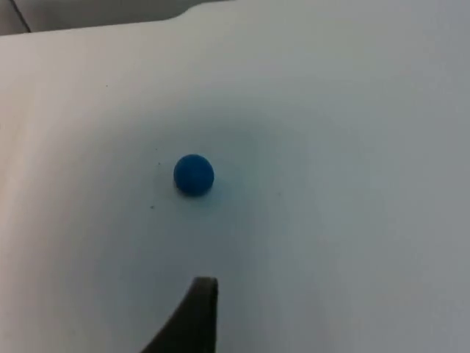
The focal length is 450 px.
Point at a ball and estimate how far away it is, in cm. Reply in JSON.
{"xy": [194, 174], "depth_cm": 45.3}
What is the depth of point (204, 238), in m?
0.457
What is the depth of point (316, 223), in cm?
45.7
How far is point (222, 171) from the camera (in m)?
0.497
